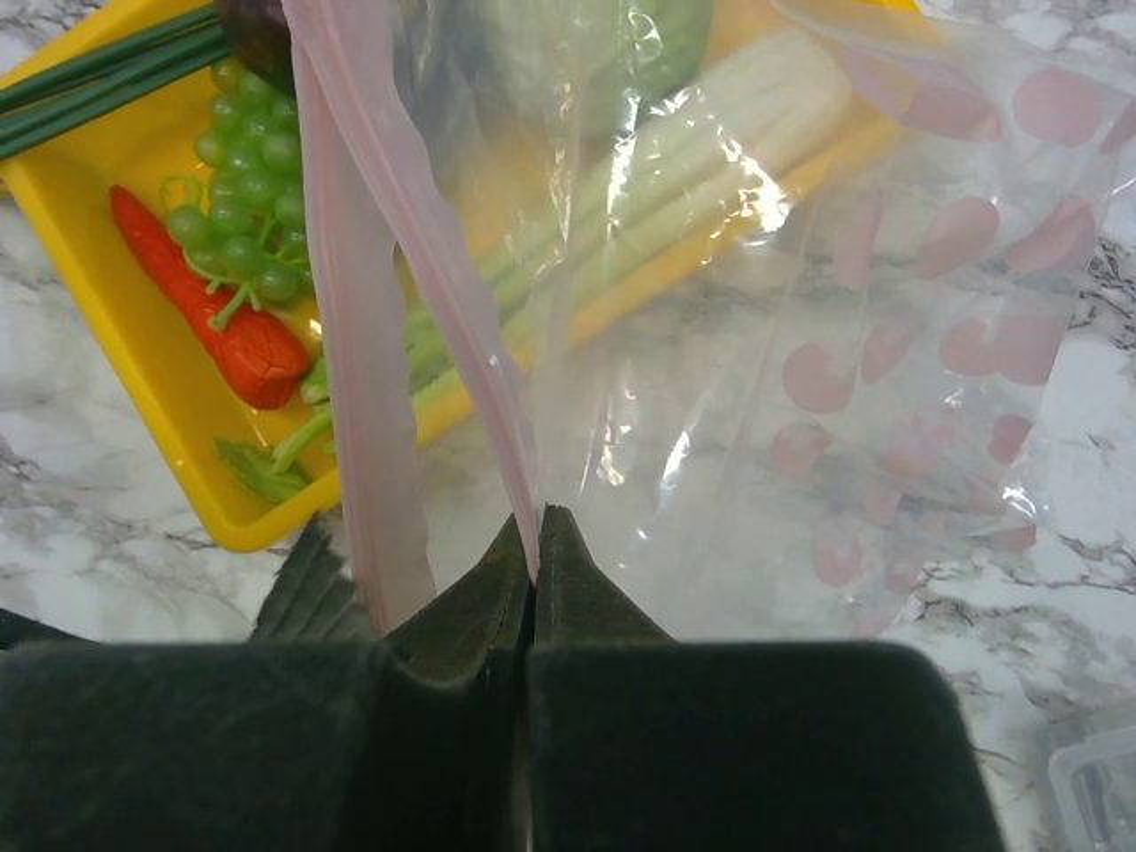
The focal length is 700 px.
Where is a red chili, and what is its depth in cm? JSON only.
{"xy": [261, 359], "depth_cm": 32.9}
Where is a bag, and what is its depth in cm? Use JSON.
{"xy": [771, 240], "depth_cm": 34.7}
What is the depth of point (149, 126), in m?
0.360
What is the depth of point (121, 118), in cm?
35.1
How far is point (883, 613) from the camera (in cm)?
33.8
